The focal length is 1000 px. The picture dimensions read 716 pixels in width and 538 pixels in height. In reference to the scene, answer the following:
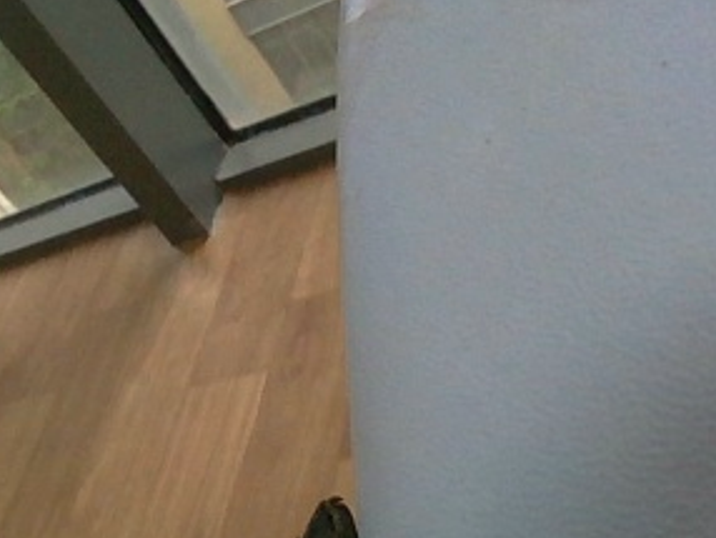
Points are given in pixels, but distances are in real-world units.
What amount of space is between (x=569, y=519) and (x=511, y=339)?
13 mm

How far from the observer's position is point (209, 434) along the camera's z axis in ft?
3.313

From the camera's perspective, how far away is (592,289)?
0.228 feet

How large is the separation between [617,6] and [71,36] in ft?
3.858

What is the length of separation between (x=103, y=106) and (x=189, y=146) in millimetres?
159

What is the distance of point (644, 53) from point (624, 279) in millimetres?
16

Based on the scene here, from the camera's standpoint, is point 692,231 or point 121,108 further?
point 121,108

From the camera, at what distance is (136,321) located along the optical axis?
1257 millimetres

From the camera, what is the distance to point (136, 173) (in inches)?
50.06

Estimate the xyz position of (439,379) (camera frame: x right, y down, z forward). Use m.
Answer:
(0.006, 0.008, 0.073)

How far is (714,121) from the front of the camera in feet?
0.227

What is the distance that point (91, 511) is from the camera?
1014mm

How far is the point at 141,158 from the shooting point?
1253mm

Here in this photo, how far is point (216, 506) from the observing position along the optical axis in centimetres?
92.2

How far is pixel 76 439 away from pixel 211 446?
0.223m

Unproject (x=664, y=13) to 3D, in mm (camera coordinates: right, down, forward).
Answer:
(21, -18, 71)

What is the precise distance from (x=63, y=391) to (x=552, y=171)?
122.7 cm

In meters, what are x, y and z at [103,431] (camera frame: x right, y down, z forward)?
(-0.289, 0.185, 1.114)

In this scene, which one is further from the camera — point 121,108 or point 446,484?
point 121,108

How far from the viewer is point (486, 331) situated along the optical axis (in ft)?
0.233
